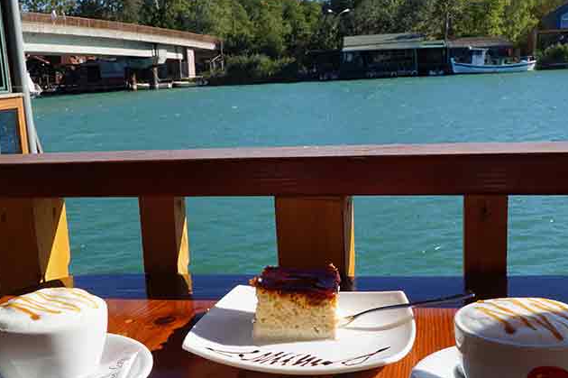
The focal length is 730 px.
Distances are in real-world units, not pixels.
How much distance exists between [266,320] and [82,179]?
59 cm

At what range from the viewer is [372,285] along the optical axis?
130cm

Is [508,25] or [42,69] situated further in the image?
[508,25]

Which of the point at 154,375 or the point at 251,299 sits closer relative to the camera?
the point at 154,375

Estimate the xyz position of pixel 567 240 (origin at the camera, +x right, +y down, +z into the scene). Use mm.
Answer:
(4218, 768, 10889)

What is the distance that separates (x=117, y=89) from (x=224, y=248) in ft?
129

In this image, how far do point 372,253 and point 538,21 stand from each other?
2261 inches

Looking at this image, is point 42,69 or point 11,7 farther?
point 42,69

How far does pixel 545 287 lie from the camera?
4.11 ft

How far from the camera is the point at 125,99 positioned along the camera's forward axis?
1703 inches

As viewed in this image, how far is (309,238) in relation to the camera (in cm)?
141

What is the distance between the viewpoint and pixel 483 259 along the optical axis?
1.35 meters

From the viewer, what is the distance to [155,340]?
1.03 m

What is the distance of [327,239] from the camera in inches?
55.0

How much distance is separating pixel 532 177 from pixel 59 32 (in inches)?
685

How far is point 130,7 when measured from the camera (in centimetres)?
6153

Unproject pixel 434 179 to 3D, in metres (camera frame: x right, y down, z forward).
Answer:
(0.26, -0.02, 1.28)

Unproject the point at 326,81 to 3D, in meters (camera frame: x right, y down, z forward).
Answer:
(3.22, -8.09, 55.45)

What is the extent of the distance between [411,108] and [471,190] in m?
31.8

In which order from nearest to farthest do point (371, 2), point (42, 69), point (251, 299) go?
point (251, 299) → point (42, 69) → point (371, 2)

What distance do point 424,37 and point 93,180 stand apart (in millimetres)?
59726

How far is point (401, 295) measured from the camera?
107cm

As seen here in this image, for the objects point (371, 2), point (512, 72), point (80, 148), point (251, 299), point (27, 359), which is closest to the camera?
point (27, 359)
